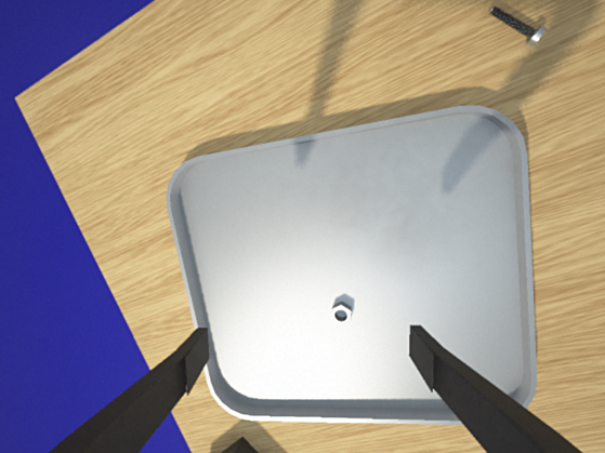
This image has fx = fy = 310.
**distance camera the bolt located at <518, 26>
A. 0.119 metres
B. 0.197 metres**
B

**Can you tell how much farther the camera is from the point at <15, 84> than from the tray located at <366, 250>?
A. 0.283 metres
B. 0.465 metres
C. 1.255 metres
D. 0.764 metres**
D

**Farther one, the point at <21, 68> or the point at <548, 137>?
A. the point at <21, 68>
B. the point at <548, 137>**
A

**distance from camera to the nut located at <337, 317>?
A. 0.261 metres
B. 0.391 metres**
A

**At what distance from the camera does the point at <356, 331> appear?
A. 0.144 metres
B. 0.264 metres**
B

**I want to know how far the point at <566, 282> is from the camera.
A. 0.225 metres
B. 0.353 metres**
A

**Depth of the point at <254, 95> from the viewer?
A. 0.112 metres
B. 0.167 metres
C. 0.249 metres**
C

